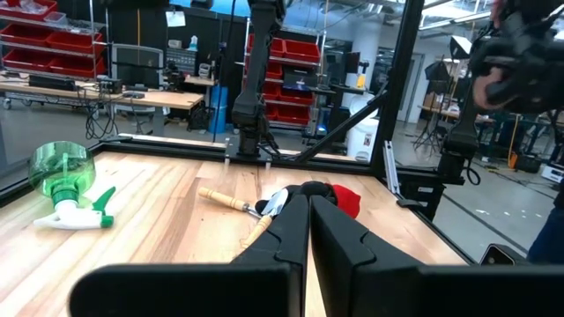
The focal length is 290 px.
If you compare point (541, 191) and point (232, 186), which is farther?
point (541, 191)

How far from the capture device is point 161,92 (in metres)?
2.450

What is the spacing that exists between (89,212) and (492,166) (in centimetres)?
591.1

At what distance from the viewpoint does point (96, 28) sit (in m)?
4.605

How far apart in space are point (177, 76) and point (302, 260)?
288.0cm

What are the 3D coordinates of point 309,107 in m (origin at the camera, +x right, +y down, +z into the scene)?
(0.442, -0.927, 4.978)

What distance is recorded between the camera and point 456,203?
10.117 ft

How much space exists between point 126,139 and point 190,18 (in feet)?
15.939

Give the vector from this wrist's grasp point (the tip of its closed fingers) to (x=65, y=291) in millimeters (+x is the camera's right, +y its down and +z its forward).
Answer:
(-241, 118, 189)

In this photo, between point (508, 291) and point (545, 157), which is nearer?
point (508, 291)

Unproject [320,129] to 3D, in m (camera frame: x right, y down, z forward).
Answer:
(0.606, -0.527, 4.823)

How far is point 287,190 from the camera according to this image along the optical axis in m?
0.485

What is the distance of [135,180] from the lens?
58.0 cm

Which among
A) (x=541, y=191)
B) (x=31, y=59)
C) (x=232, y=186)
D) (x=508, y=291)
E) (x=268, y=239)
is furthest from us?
(x=31, y=59)

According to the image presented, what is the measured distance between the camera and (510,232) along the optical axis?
8.515 feet

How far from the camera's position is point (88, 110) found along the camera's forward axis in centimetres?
208.7

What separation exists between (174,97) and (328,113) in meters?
2.958

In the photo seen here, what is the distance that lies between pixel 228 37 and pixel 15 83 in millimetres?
3321

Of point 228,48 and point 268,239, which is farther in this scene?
point 228,48

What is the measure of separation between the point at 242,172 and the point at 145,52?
2906 mm

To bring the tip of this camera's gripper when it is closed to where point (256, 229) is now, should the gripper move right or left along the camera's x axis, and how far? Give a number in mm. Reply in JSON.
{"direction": "left", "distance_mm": 51}

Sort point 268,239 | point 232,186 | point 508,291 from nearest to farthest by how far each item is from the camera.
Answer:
1. point 508,291
2. point 268,239
3. point 232,186

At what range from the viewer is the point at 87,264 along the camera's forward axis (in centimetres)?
33.9

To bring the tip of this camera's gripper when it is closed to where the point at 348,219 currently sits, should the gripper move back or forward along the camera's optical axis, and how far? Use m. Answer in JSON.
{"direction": "back", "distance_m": 0.028}

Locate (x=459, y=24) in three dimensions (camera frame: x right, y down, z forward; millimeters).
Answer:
(3056, -2389, 4929)

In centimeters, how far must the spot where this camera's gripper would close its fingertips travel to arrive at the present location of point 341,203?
40.1

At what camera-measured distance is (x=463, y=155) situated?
82.9 cm
